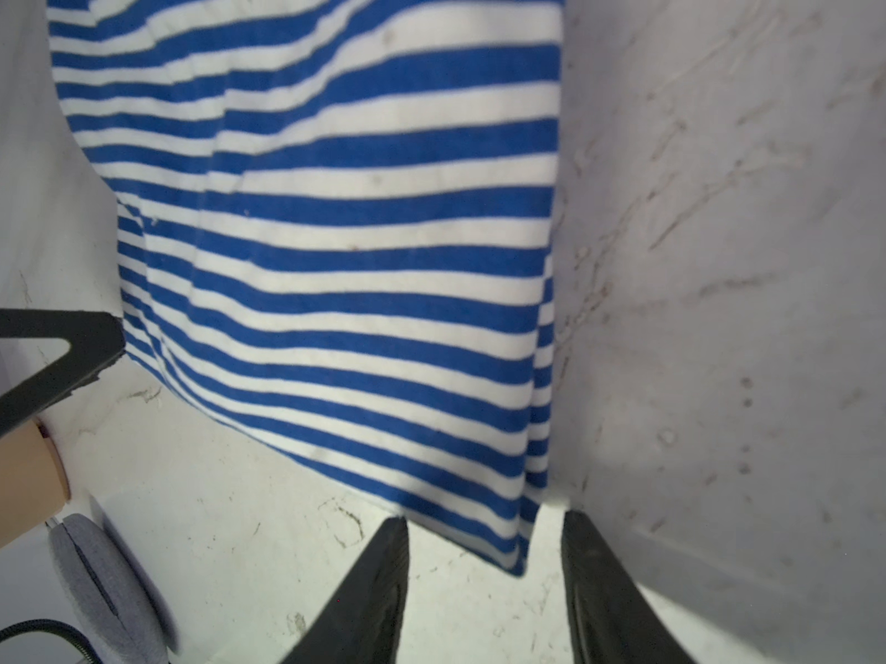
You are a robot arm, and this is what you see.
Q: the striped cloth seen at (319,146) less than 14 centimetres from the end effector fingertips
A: Yes.
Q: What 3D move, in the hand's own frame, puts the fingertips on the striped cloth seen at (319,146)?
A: 3.0 centimetres left, 8.3 centimetres up and 1.7 centimetres forward.
